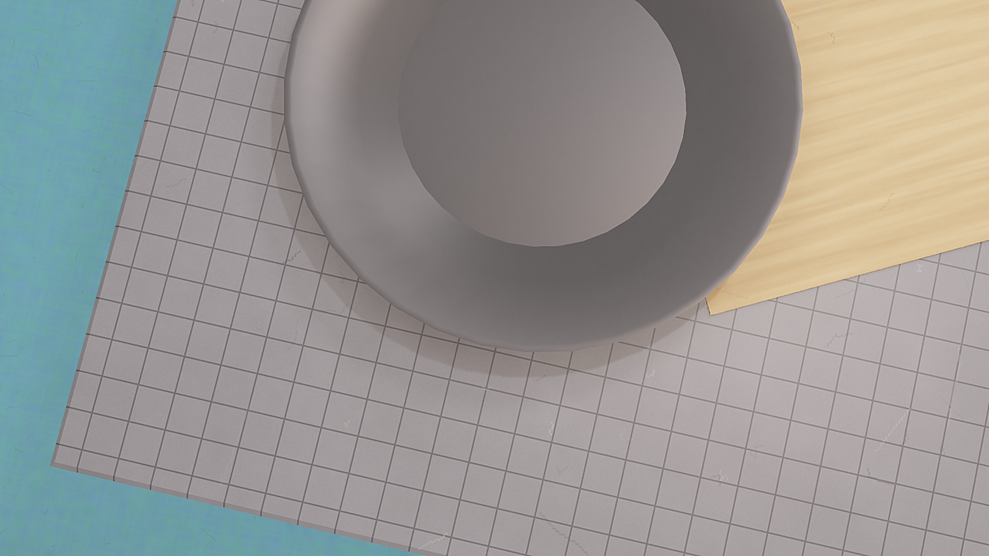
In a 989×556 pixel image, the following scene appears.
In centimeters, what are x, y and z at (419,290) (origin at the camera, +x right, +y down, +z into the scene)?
(-2.8, 0.5, 58.4)

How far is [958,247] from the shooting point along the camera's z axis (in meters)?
0.60

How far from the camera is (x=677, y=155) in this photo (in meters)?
0.60

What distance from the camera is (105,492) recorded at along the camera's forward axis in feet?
4.60

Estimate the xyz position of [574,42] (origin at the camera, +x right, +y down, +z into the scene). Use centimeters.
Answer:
(3.1, -9.2, 61.1)

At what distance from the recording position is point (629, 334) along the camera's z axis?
57.8cm

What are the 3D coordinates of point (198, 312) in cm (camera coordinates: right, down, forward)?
(-11.4, 1.3, 60.2)

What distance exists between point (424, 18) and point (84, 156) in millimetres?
906

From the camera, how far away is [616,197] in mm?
601

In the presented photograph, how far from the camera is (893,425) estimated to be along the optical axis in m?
0.59

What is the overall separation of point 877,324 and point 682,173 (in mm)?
95

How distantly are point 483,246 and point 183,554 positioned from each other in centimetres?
88.0

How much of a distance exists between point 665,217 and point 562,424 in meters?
0.09

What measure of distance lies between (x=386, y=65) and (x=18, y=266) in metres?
0.92

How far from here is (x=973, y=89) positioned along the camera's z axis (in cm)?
61.1

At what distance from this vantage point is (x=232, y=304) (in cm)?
60.2

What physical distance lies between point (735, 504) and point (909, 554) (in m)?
0.07

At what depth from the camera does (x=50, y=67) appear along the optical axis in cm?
145.9
